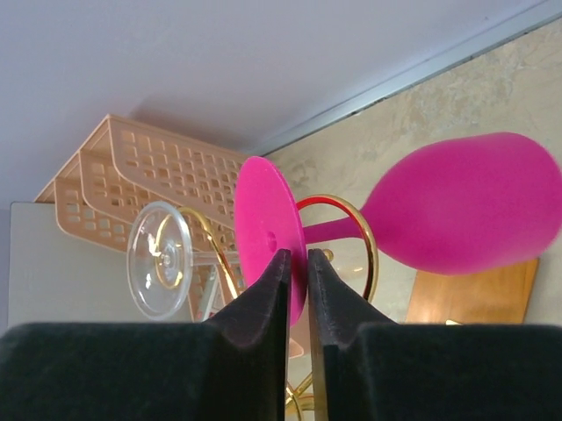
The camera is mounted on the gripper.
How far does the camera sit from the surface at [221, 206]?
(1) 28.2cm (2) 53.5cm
2
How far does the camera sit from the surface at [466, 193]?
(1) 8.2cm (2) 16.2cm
2
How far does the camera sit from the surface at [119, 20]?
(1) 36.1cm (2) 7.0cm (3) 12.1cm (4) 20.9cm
1
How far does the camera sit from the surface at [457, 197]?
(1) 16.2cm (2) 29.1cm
1
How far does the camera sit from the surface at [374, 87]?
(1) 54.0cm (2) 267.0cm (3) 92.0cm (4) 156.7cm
1
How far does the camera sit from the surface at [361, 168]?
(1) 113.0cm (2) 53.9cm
2
